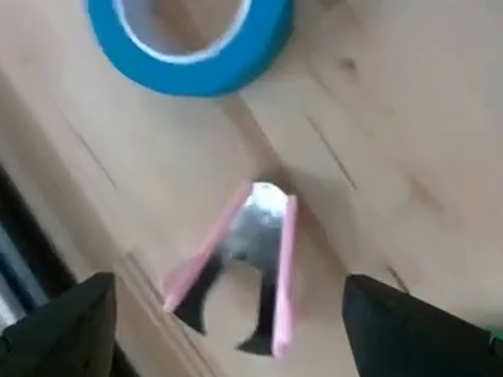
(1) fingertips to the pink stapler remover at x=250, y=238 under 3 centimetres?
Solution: no
